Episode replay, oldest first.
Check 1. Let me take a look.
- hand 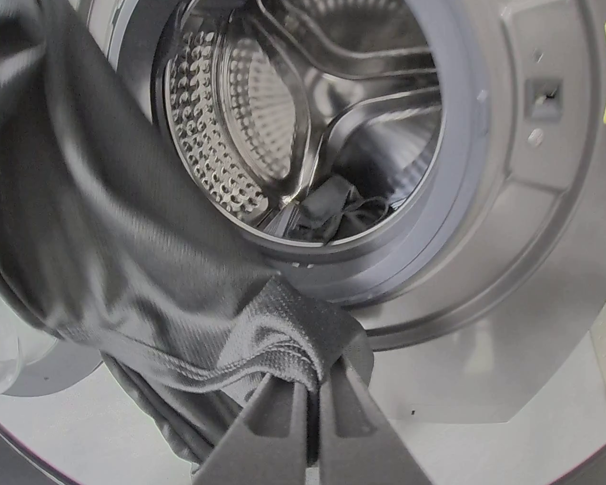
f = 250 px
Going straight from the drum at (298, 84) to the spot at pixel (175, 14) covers 24.9 cm.
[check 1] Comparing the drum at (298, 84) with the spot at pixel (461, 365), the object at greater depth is the drum at (298, 84).
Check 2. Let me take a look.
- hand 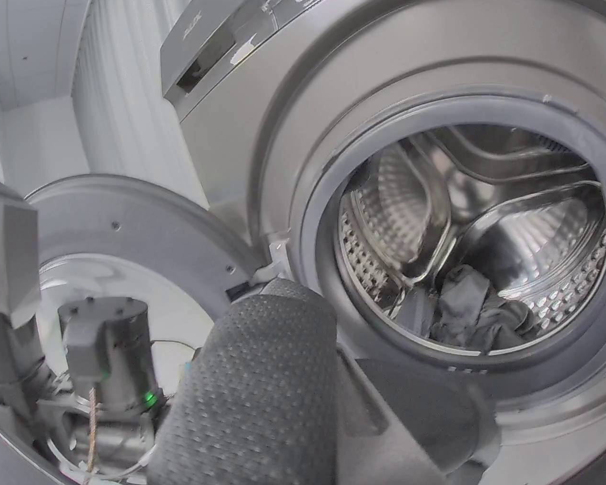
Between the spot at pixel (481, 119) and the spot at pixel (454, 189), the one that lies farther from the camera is the spot at pixel (454, 189).
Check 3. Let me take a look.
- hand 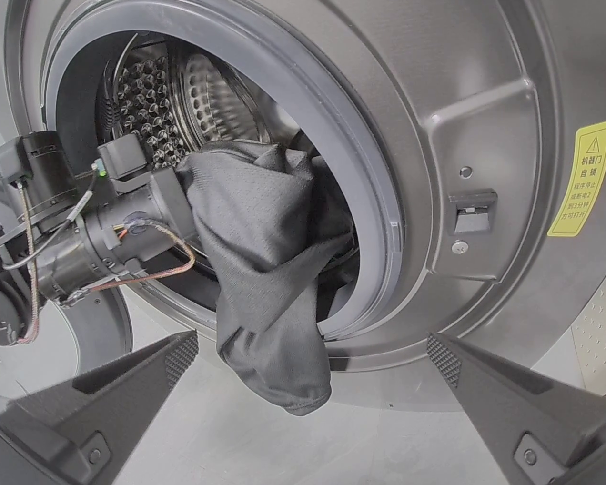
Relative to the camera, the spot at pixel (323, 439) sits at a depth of 40.0 cm.
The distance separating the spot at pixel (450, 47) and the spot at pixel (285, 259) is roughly 13.3 cm.
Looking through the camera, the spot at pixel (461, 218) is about 10.1 cm away.
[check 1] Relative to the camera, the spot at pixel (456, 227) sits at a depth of 14.0 cm.
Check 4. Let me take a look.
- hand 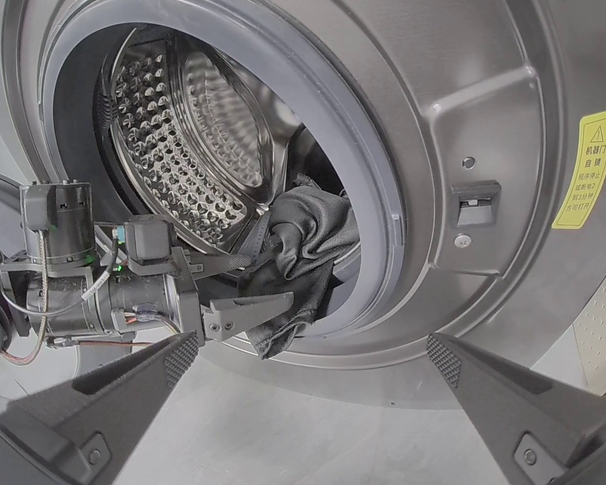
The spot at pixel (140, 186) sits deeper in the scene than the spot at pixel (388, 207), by 18.3 cm.
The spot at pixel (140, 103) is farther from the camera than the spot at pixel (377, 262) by 20.6 cm.
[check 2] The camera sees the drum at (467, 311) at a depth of 36.2 cm.
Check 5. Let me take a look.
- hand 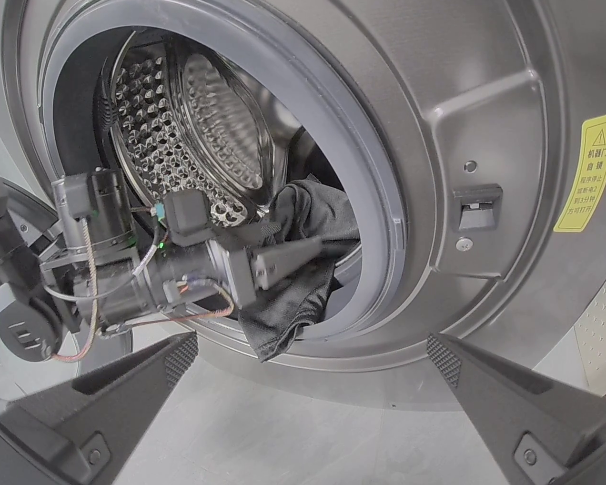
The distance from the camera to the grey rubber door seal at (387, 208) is 10.4 cm.
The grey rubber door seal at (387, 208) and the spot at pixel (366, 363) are 20.4 cm apart.
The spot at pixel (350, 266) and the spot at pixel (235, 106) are 34.3 cm apart.
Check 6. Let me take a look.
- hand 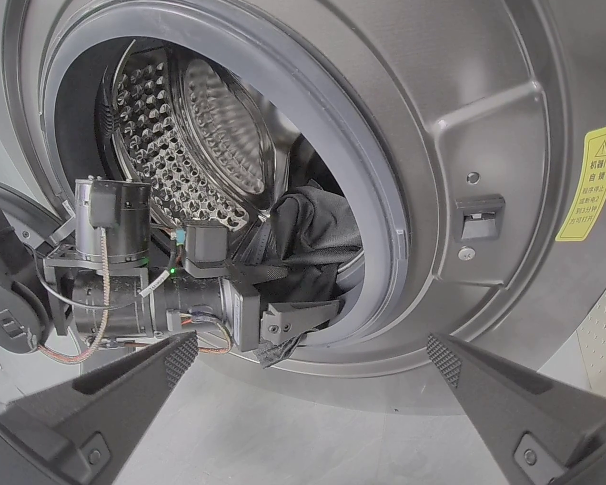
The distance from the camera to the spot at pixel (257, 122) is 38.1 cm.
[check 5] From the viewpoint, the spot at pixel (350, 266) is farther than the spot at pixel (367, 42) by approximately 17.3 cm.
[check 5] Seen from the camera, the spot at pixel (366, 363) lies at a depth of 24.6 cm.
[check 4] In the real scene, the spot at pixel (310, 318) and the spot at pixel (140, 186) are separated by 27.1 cm, point to point.
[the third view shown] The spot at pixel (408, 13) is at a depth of 5.3 cm.
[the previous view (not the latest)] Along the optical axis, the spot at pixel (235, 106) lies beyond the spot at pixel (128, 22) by 32.0 cm.
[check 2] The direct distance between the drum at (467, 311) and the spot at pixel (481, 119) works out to 35.5 cm.
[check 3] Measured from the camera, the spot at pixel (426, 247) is 12.1 cm away.
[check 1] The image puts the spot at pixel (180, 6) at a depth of 15.2 cm.
